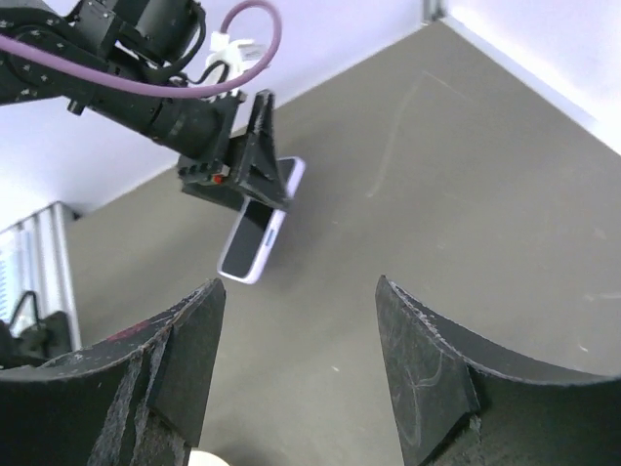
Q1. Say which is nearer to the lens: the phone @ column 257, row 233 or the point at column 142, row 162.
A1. phone @ column 257, row 233

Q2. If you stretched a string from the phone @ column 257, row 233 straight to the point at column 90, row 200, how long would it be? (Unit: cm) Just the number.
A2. 42.2

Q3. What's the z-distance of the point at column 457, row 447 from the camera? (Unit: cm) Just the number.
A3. 7.0

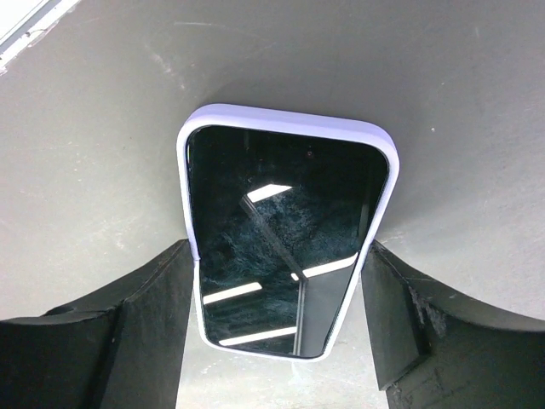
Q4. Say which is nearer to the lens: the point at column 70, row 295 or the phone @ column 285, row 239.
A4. phone @ column 285, row 239

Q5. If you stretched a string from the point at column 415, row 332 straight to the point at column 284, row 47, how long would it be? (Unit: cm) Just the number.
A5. 8.8

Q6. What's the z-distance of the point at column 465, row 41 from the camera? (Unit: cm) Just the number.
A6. 9.4

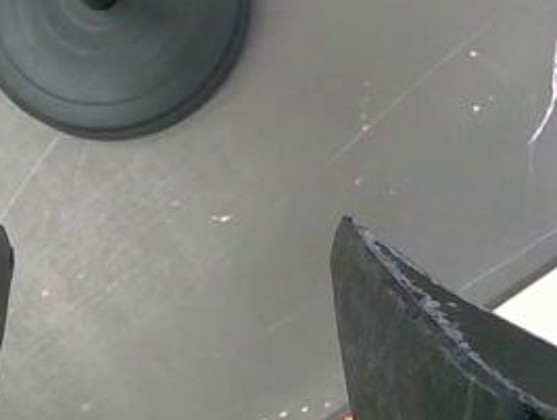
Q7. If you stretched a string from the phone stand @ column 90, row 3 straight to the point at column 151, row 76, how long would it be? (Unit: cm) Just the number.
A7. 3.6

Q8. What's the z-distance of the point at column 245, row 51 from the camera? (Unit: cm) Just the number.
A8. 32.3

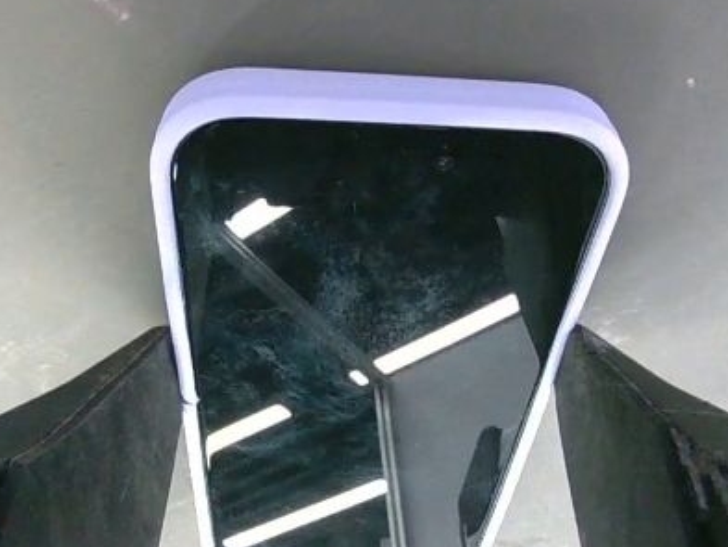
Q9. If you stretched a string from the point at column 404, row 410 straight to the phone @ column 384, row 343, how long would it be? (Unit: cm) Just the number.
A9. 2.0

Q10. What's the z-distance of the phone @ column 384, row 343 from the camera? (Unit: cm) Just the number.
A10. 14.1

